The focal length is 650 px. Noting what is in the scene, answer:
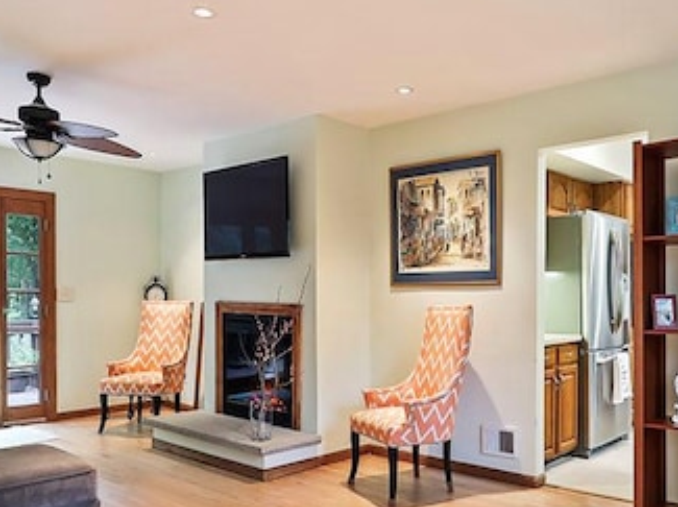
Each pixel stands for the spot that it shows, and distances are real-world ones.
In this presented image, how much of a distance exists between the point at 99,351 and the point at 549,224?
479cm

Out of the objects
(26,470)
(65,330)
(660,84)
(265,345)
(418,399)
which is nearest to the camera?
(26,470)

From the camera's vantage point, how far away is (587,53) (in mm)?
3455

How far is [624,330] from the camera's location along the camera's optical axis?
17.4 ft

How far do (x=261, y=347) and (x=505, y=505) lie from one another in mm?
2275

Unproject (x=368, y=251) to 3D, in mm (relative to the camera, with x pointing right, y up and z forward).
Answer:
(260, 12, 5237)

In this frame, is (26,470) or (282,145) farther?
(282,145)

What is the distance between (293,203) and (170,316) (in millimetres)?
2088

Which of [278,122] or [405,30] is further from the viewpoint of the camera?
[278,122]

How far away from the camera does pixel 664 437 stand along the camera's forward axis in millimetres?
3324

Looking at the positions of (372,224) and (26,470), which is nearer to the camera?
(26,470)

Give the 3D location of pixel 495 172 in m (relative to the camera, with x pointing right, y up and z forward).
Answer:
(1.08, 0.55, 4.35)

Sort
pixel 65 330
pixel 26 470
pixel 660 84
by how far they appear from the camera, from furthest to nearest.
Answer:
1. pixel 65 330
2. pixel 660 84
3. pixel 26 470

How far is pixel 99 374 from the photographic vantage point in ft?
23.4

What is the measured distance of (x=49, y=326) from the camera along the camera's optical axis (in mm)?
6759

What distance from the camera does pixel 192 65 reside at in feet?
13.1

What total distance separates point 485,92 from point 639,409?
2239mm

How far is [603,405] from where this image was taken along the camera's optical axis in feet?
16.1

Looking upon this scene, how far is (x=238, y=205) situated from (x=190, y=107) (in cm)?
89

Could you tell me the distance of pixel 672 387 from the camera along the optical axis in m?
3.36

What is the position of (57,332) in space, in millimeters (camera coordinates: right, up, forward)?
(-2684, -790, 6827)

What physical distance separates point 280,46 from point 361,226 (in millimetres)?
1878

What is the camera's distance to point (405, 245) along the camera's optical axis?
195 inches
